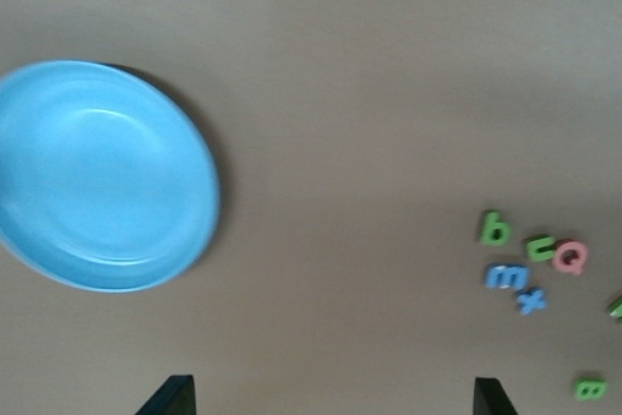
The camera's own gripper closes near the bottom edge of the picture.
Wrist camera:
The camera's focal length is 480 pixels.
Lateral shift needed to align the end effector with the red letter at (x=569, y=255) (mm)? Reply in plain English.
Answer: The side-to-side move that centers the gripper on the red letter at (x=569, y=255) is 211 mm to the right.
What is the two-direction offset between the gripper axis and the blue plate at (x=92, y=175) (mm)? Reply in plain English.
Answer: The alignment correction needed for the blue plate at (x=92, y=175) in the end effector's frame is 225 mm to the left and 83 mm up.
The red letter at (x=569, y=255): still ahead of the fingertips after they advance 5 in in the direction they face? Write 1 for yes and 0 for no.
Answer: 1
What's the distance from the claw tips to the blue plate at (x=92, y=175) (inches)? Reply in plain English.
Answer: Right now, the blue plate at (x=92, y=175) is 13.7 in from the gripper tips.
